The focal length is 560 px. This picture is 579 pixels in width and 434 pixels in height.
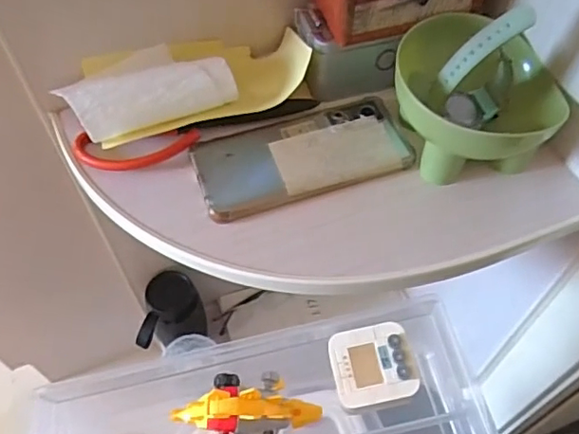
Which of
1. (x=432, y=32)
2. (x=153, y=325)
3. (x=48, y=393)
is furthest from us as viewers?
(x=153, y=325)

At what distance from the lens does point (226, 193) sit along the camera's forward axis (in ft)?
1.38

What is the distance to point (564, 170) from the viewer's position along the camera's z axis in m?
0.45

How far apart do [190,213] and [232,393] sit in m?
0.18

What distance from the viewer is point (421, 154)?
44.1 centimetres

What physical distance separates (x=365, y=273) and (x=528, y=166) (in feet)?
0.55

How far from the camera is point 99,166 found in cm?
44.6

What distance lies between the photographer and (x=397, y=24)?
43.2 centimetres

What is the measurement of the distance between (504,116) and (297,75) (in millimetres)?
167

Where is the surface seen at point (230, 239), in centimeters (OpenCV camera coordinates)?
(-4.3, 1.6, 41.2)

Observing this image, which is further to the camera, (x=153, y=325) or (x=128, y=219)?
(x=153, y=325)

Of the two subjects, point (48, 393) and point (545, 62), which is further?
point (545, 62)

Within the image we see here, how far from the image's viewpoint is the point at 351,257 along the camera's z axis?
404 millimetres

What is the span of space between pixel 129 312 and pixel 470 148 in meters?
0.48

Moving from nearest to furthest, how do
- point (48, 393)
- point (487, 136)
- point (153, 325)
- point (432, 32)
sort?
point (48, 393), point (487, 136), point (432, 32), point (153, 325)

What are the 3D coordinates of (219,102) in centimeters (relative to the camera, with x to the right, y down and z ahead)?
(-5.6, -9.1, 44.9)

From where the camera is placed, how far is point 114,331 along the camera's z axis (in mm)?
691

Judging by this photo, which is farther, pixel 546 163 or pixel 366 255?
pixel 546 163

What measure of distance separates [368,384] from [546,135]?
0.24 meters

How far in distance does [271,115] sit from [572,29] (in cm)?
23.0

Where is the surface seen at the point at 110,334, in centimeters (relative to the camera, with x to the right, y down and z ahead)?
(-21.9, 14.4, 68.9)

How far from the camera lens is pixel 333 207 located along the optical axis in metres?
0.42

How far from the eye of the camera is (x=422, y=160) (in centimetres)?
43.9
